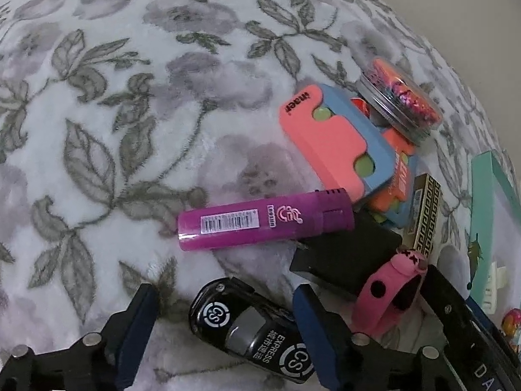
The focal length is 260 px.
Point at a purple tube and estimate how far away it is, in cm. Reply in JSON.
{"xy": [305, 215], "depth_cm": 10.5}
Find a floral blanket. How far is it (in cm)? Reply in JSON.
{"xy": [103, 87], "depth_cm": 13.0}
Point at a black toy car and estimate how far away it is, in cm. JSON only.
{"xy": [232, 318], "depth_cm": 10.4}
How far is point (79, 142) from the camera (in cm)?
12.3
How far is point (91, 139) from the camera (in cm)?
12.4
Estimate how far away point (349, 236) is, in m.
0.112
